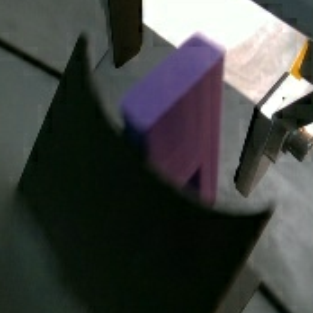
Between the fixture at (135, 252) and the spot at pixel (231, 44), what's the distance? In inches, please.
~20.7in
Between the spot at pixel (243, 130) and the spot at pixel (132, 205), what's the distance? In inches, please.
~13.3in
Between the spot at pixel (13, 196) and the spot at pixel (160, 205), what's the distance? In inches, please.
~3.4in
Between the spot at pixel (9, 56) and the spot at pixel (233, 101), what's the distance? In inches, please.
~13.0in
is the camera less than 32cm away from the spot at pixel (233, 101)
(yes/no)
no
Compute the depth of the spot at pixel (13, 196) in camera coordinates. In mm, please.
~152mm
